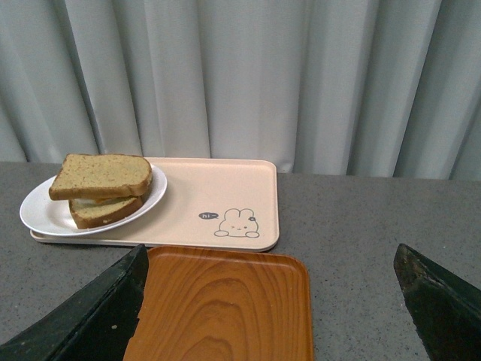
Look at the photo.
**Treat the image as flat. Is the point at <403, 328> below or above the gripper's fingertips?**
below

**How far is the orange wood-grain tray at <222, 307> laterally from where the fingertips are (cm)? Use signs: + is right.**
-3.0

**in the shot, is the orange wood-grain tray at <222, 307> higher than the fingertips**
no

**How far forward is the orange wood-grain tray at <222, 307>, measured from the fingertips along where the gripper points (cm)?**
15.1

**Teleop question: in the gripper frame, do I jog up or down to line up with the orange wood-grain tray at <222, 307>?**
down

